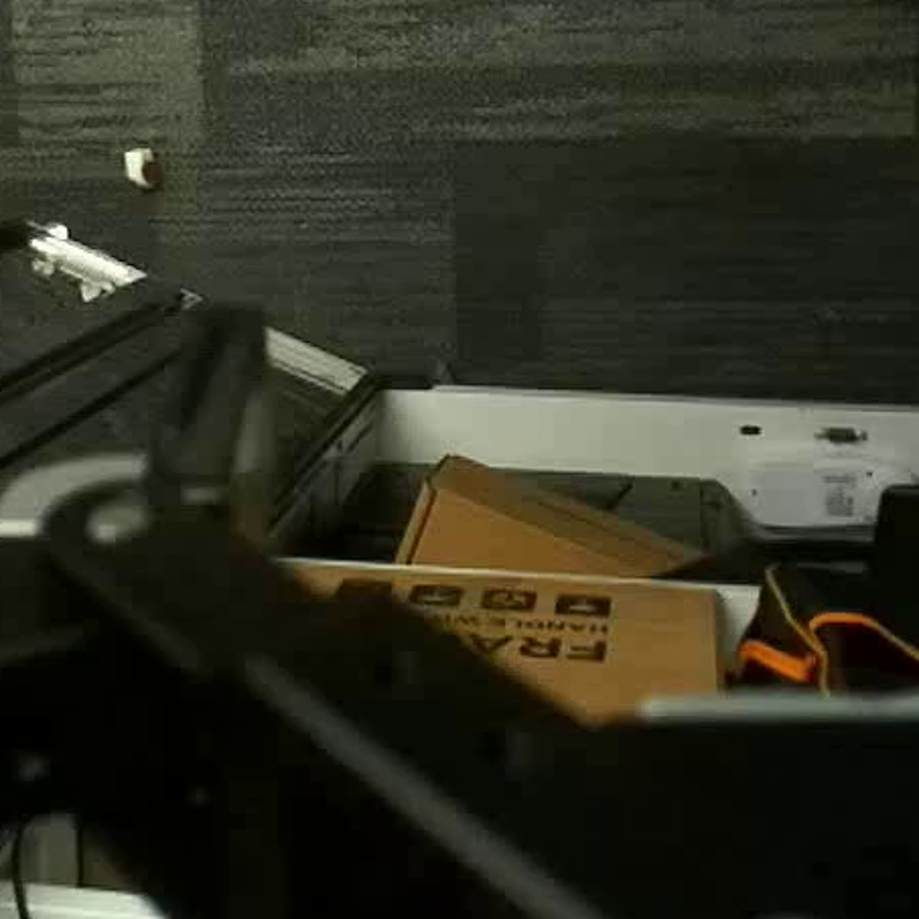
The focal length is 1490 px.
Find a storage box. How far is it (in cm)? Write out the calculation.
Pixel: (491, 524)
Edge pixels: (414, 508), (651, 531)
Span in pixels = √((651 − 414)² + (531 − 508)²) = 238 px
Real span ≈ 19.0 cm
Depth = focal length × real span / span in pixels = 1490 × 19.0 / 238 = 118.9 cm
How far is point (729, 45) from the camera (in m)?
1.44
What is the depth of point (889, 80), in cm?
141.2
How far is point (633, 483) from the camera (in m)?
1.39
